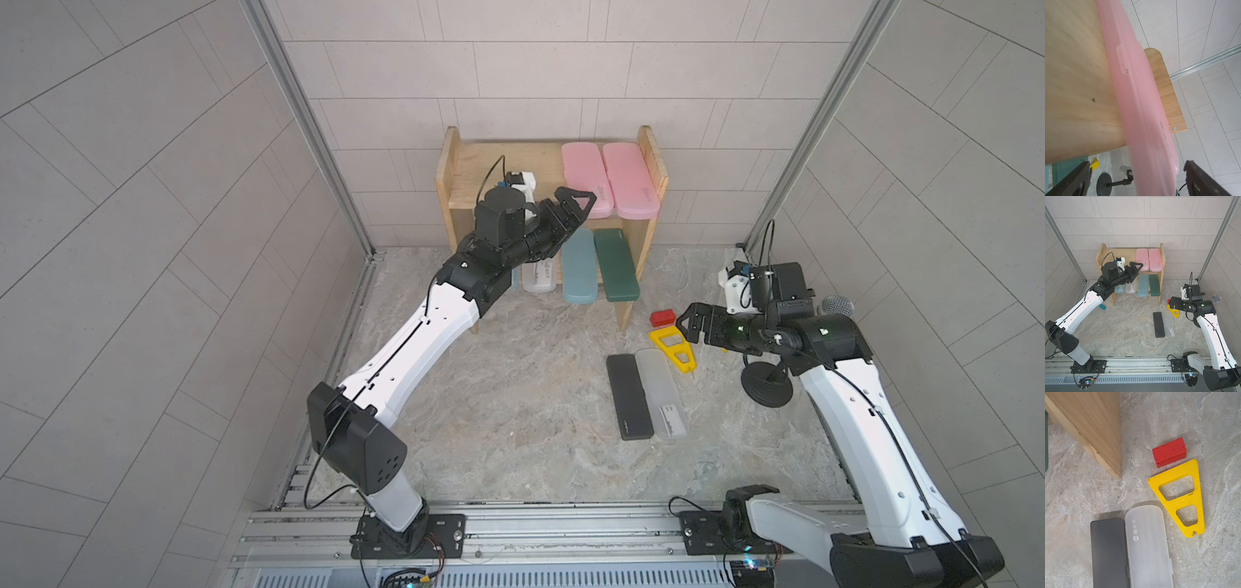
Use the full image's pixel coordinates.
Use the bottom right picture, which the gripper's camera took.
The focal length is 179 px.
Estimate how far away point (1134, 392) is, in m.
0.41
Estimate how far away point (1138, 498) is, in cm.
37.5
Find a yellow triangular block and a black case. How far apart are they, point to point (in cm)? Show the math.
Yellow triangular block: at (1189, 469), depth ~ 33.7 cm
Black case: at (1112, 575), depth ~ 34.3 cm
Gap across the image ~ 23.7 cm
Depth gap = 34.3 - 33.7 = 0.6 cm
Straight-line distance = sqrt(gap across the image**2 + depth gap**2) = sqrt(23.7**2 + 0.6**2) = 23.7 cm
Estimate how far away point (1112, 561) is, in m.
0.35
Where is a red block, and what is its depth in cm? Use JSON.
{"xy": [1169, 451], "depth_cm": 33.9}
